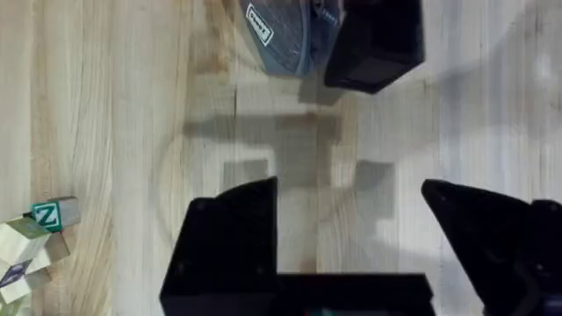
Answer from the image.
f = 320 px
Is point (367, 188) set back farther from the camera than point (297, 45)?
Yes
Tell me the distance from the viewpoint to point (494, 161). No need to be exact.
36 cm
What is the direct line distance between point (367, 188) and point (297, 45)? No need to be exact.
17 cm
Give the 3D distance separating point (217, 99) and point (419, 233). No need to be exact.
27 cm
What's the camera depth reading for point (18, 37)? No need to be exact.
36 cm
